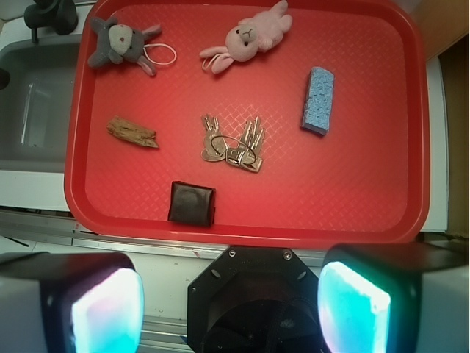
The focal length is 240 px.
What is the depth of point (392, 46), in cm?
28.6
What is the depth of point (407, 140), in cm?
27.8
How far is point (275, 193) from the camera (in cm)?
27.8
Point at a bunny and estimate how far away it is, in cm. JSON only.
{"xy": [258, 33], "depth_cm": 25.8}
